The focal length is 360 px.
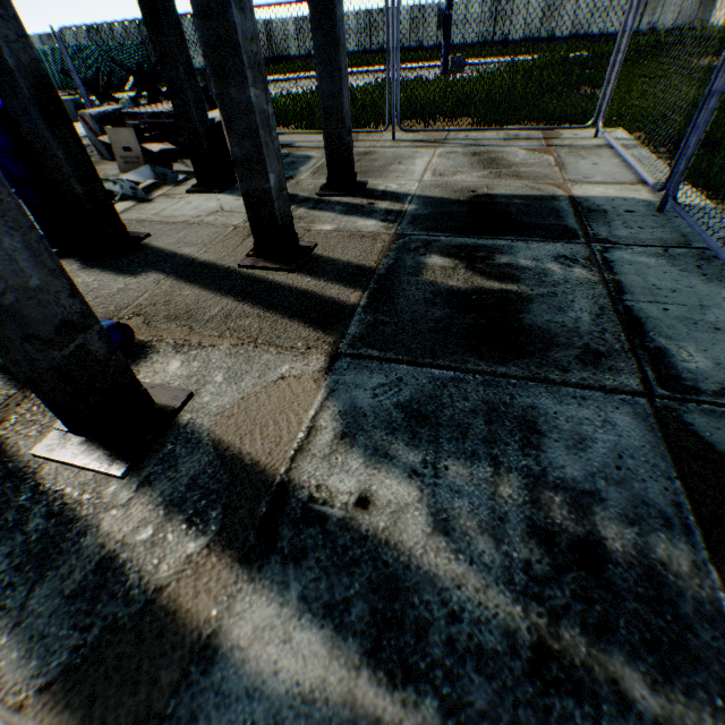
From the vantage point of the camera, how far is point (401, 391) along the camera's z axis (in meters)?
2.21

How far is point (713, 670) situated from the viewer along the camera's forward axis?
3.92 ft

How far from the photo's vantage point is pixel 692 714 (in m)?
1.12

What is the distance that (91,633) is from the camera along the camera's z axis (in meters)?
1.38

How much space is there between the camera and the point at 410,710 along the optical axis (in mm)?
1167

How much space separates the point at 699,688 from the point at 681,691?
0.06 m

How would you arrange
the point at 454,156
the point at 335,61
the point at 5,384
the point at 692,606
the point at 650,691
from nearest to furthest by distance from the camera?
the point at 650,691 → the point at 692,606 → the point at 5,384 → the point at 335,61 → the point at 454,156

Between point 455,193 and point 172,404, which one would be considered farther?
point 455,193

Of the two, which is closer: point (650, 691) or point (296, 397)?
point (650, 691)

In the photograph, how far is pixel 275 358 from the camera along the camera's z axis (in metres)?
2.52

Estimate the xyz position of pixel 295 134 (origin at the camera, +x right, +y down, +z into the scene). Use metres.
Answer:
(-1.47, -4.97, 7.89)

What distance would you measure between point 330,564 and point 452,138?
8.10 metres

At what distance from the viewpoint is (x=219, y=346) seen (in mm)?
2664

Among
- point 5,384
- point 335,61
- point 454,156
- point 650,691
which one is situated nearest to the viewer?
point 650,691

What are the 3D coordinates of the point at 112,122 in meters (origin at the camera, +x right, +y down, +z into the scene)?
(-5.01, -4.80, 7.27)

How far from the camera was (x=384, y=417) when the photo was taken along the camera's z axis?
2.07 meters

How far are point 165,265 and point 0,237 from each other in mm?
2515

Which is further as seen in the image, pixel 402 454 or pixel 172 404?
pixel 172 404

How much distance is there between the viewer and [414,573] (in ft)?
4.80

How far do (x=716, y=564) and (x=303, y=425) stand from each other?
1.89m

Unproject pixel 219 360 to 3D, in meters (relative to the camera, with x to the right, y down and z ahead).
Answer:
(-1.00, -0.01, 2.54)

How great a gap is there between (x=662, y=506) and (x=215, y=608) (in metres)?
1.93

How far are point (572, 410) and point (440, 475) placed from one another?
877 millimetres
